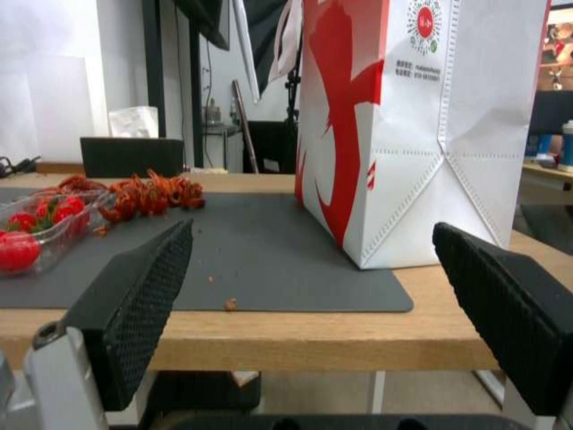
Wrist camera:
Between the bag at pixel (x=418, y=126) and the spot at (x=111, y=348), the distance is 12 inches.
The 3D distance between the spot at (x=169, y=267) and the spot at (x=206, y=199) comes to 19 inches.
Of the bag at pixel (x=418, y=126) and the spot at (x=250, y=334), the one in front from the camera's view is the spot at (x=250, y=334).
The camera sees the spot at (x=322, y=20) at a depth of 15 inches.
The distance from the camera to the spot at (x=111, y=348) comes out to 3 inches.
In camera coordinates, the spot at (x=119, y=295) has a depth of 3 inches.
